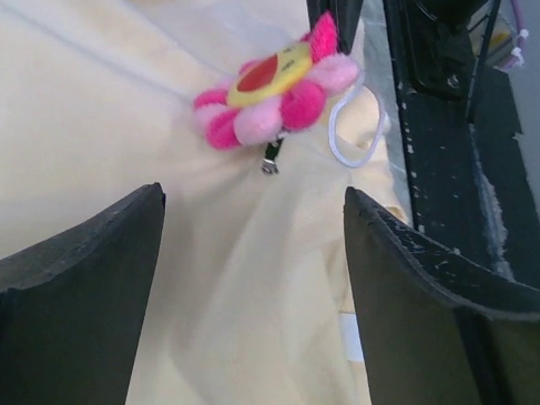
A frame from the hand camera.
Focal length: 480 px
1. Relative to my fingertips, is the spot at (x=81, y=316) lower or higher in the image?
lower
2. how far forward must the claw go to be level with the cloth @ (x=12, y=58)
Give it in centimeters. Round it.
12
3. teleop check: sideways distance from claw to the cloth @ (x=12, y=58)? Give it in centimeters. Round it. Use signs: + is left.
14
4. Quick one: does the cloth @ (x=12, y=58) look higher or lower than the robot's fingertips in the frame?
higher
